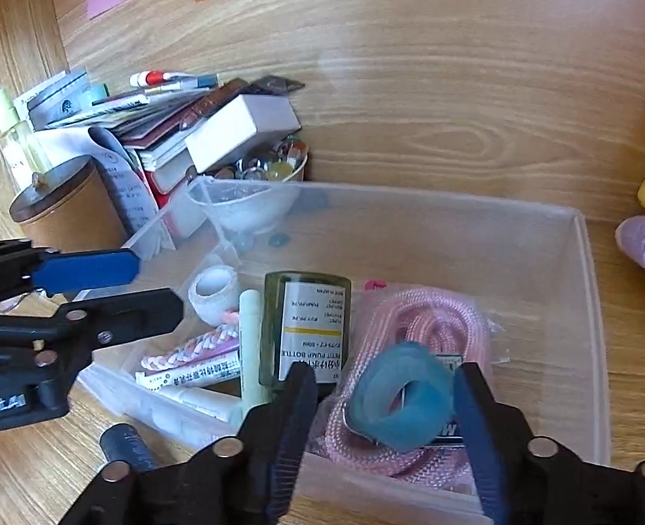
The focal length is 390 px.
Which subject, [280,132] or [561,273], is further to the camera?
[280,132]

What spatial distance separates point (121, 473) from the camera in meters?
0.068

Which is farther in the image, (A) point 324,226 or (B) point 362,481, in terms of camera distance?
(A) point 324,226

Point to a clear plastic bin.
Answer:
[590,302]

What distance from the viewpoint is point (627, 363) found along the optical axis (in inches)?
6.74

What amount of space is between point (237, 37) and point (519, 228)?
0.961ft

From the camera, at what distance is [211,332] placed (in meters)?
0.238

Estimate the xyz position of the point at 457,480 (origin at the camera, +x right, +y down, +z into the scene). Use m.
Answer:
(0.051, 0.086, 0.129)

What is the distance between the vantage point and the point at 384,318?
19.5cm

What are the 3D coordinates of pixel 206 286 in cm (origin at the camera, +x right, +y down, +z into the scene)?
(-8.2, 1.6, 26.5)

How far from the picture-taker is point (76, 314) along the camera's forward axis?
0.376ft

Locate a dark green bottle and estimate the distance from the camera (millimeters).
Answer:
[305,327], 161 millimeters

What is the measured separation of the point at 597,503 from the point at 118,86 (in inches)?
21.26

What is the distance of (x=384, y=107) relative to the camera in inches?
11.84

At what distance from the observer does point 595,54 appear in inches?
7.70

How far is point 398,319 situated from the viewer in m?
0.195

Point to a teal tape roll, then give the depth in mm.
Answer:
(399, 396), 133 mm

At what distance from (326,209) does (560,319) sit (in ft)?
0.504

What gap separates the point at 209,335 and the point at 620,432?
246mm
